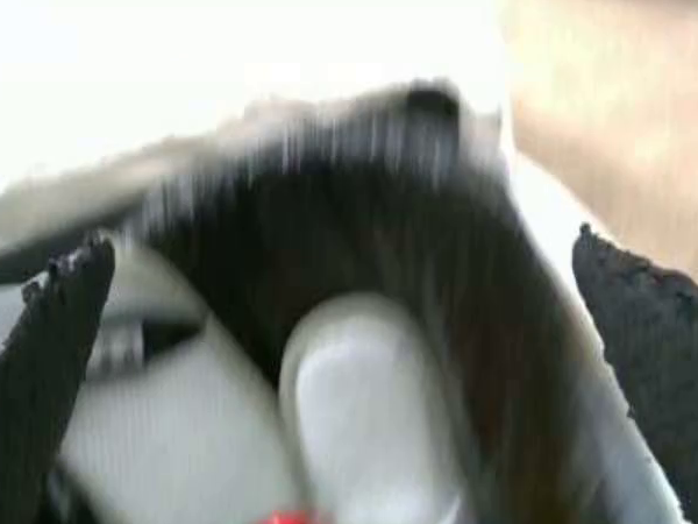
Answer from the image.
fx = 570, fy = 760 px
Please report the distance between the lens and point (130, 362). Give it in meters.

0.26 meters

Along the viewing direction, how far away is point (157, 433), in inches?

11 inches

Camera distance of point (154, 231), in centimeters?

27 centimeters

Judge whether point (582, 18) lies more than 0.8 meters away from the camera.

Yes

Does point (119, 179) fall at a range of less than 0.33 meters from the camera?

No

